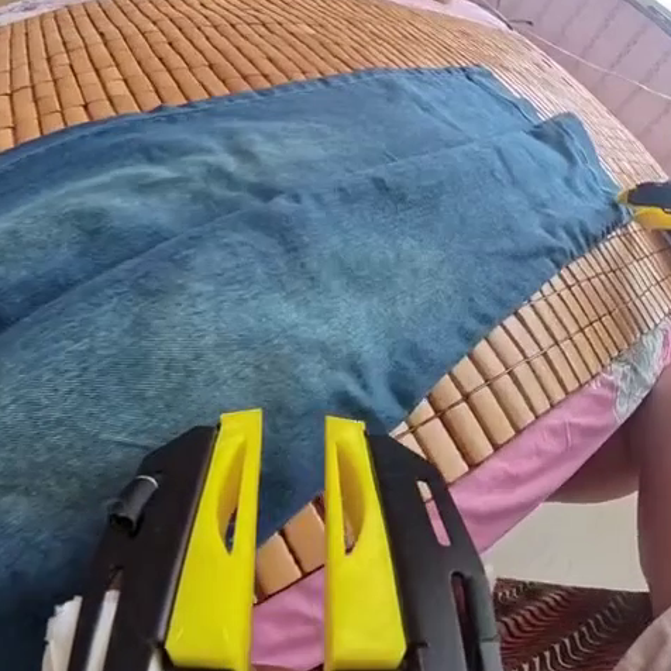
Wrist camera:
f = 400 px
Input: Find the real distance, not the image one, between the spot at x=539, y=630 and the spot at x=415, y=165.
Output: About 518mm.
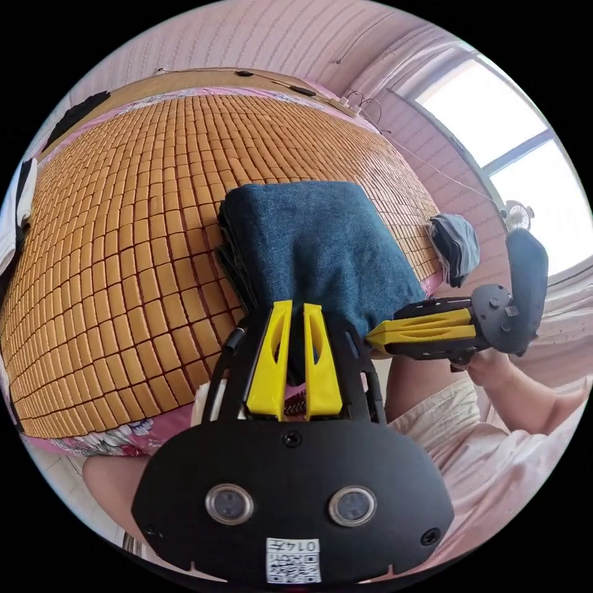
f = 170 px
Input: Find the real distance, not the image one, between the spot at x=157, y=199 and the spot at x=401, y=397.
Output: About 581mm.
